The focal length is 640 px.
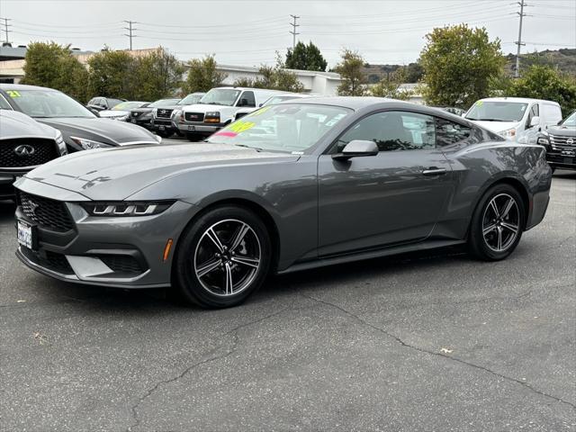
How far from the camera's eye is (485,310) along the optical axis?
469cm

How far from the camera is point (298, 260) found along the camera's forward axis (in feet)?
15.7

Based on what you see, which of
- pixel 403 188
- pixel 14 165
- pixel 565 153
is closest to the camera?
pixel 403 188

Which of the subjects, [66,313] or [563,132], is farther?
[563,132]

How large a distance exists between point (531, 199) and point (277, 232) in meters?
2.97

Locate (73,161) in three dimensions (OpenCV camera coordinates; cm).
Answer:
(-158, -40, 470)

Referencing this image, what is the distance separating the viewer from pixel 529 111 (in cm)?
1633

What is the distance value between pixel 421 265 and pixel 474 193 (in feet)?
2.66

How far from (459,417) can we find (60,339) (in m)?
2.30

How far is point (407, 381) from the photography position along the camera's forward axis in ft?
11.3

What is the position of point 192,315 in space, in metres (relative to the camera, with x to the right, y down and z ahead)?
(-0.64, 0.67, 4.30)

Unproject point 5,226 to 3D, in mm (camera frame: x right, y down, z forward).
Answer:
(-3076, 113, 6961)

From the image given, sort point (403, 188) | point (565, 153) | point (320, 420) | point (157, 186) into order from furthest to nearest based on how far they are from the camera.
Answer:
point (565, 153), point (403, 188), point (157, 186), point (320, 420)

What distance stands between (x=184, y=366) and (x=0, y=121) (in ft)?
15.5

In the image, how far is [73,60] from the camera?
45.4 meters

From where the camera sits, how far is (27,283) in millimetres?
4852

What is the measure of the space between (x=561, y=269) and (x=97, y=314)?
4.16 meters

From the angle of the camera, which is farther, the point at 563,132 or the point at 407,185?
the point at 563,132

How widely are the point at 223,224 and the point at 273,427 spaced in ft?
5.80

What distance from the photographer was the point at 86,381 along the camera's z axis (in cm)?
328

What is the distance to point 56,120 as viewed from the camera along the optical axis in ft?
29.1

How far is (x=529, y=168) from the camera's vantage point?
6242mm

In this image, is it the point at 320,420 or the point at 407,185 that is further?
the point at 407,185
